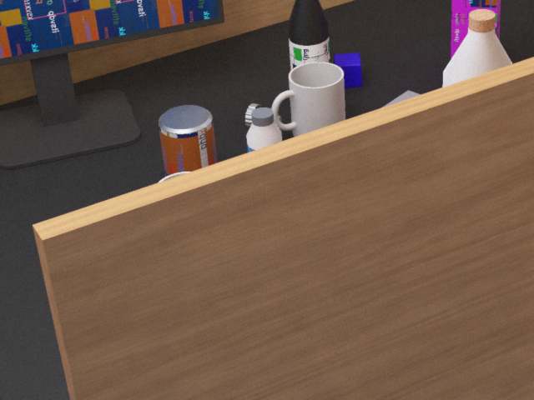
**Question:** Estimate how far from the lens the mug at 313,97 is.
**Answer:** 1.8m.

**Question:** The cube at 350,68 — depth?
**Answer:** 1.9m.

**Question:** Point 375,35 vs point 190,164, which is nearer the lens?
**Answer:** Point 190,164.

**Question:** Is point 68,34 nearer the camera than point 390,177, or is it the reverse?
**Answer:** Point 390,177.

